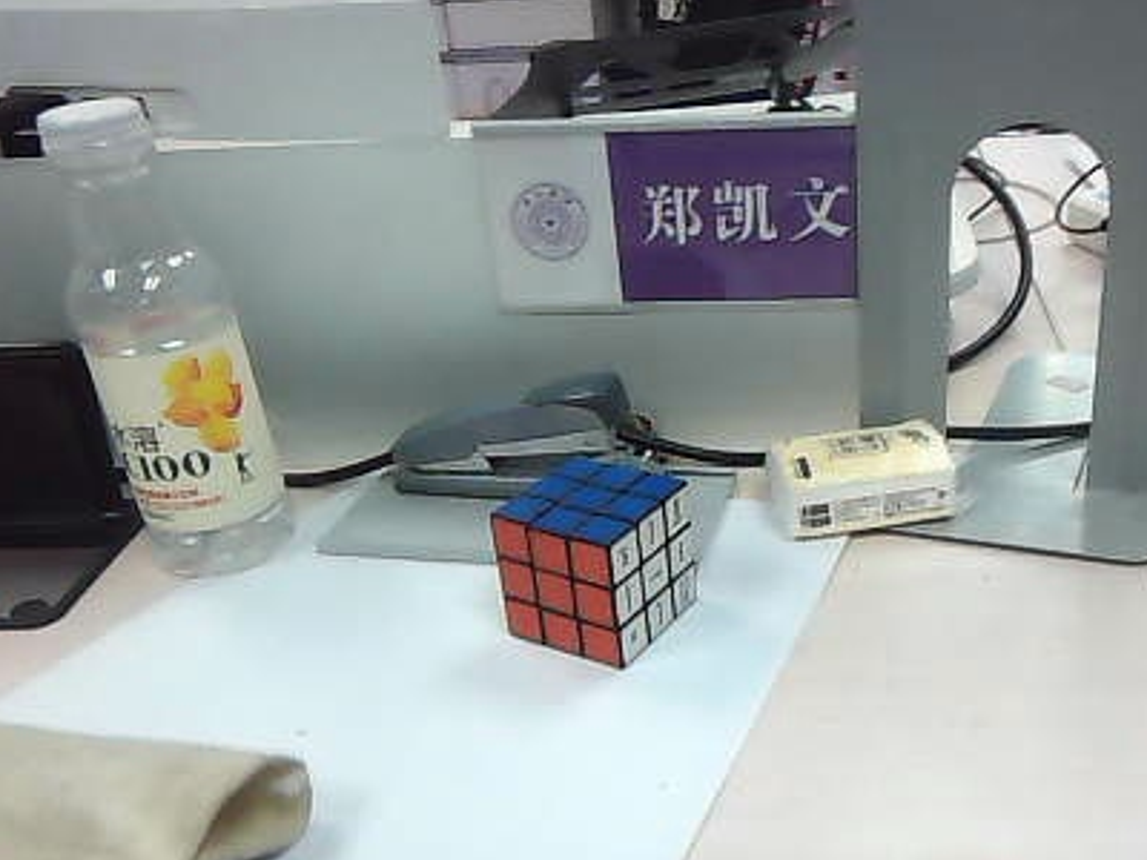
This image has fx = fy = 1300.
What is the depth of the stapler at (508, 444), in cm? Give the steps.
Physical span ≈ 12.5 cm
Edge pixels: (393, 478), (628, 411)
Span in the image = √((628 - 393)² + (478 - 411)²) = 244 px
Distance = focal length × physical span / span in the image = 1300 × 12.5 / 244 = 66.6 cm
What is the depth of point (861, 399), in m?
0.62
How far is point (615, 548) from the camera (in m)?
0.48
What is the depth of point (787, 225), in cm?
58.7
